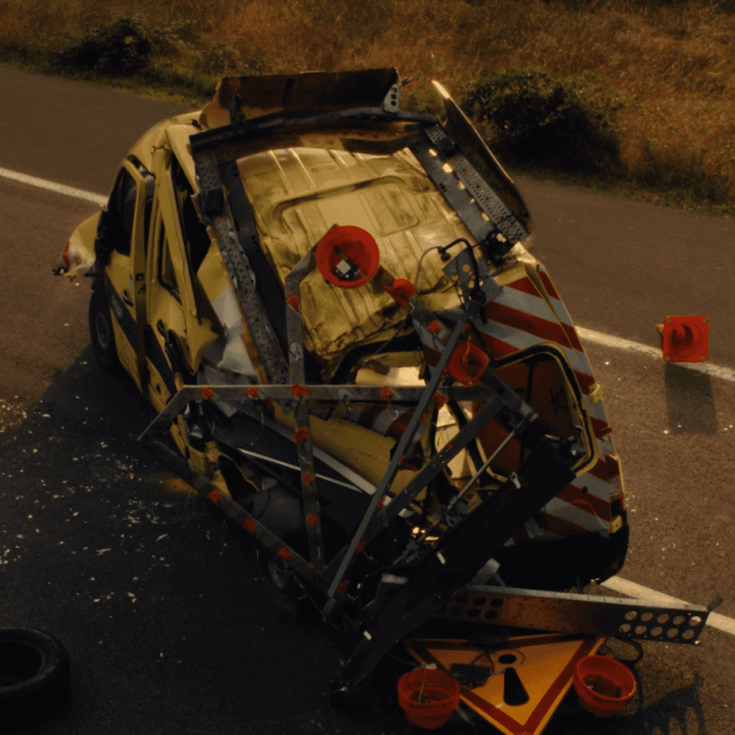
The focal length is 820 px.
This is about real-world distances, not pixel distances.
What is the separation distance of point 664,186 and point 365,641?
830 centimetres

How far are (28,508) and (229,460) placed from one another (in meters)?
1.63

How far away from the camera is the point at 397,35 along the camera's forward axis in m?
15.1

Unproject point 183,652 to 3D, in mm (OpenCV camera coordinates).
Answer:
(-971, 1503, 4336)

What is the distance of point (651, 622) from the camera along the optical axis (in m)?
3.72

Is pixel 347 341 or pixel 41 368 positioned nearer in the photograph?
pixel 347 341

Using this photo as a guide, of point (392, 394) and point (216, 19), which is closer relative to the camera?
point (392, 394)

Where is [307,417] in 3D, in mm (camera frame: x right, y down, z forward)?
(-273, 226, 3721)

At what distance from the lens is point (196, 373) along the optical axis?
4.43 meters

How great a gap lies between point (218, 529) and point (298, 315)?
1975mm

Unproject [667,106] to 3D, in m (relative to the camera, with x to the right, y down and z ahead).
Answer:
(4.50, -3.92, 12.31)

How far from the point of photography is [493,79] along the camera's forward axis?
1106 centimetres

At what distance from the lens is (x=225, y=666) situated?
14.0 ft

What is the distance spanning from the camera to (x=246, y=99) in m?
4.52

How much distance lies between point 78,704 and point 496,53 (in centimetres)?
1328

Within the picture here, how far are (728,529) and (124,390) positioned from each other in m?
4.36

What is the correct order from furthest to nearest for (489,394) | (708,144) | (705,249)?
1. (708,144)
2. (705,249)
3. (489,394)

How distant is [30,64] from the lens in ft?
45.7

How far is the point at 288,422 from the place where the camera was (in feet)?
13.6

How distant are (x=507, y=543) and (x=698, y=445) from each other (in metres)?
2.58

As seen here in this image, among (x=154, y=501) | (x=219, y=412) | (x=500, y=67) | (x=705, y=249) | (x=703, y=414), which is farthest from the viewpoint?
(x=500, y=67)

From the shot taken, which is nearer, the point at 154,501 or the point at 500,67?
the point at 154,501

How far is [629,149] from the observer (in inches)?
423
